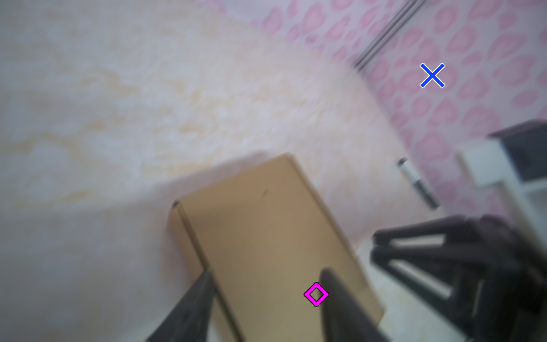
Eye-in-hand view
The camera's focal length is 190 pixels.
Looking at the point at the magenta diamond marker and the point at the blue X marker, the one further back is the point at the blue X marker.
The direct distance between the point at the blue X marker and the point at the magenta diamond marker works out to 72.6 cm.
